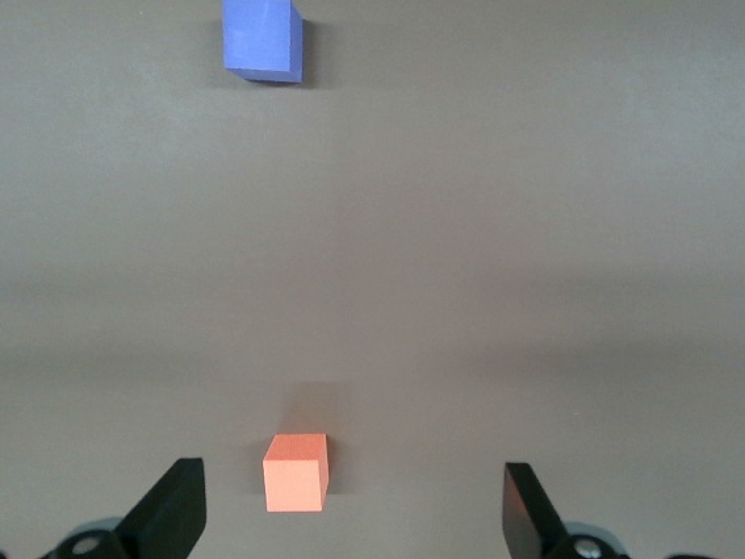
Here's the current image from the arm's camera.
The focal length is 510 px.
Is the Euclidean distance from the gripper fingertips to the blue block at pixel (262, 26) at most 70 cm? True or false?
True
To line up with the orange block at pixel (297, 455), should the gripper sidestep left or right?
left
To reach the blue block at pixel (262, 26), which vertical direction in the picture must the orange block at pixel (297, 455) travel?
up
